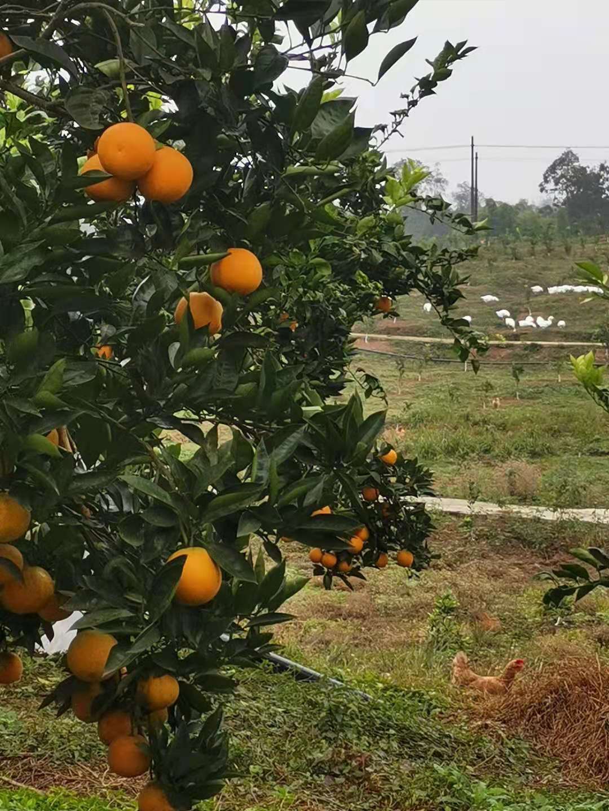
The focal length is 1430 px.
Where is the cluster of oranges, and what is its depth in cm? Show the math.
Location: (149, 690)
Edge pixels: (110, 768), (182, 549)
Apparent span = sqrt((182 - 110)^2 + (768 - 549)^2) = 231 px
True span: about 31.6 cm
Depth = focal length * true span / apparent span = 1430 * 31.6 / 231 = 195.6 cm
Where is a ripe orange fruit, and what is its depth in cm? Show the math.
Location: (126, 151)
Edge pixels: (101, 133), (149, 168)
Apparent span = sqrt((149 - 101)^2 + (168 - 133)^2) = 59 px
True span: about 7.8 cm
Depth = focal length * true span / apparent span = 1430 * 7.8 / 59 = 189.1 cm
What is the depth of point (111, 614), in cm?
187.9
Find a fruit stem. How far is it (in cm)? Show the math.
Location: (120, 64)
Edge pixels: (109, 11), (132, 123)
Apparent span = sqrt((132 - 109)^2 + (123 - 11)^2) = 114 px
True span: about 15.2 cm
Depth = focal length * true span / apparent span = 1430 * 15.2 / 114 = 190.7 cm
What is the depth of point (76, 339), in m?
2.104
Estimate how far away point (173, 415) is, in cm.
197.2
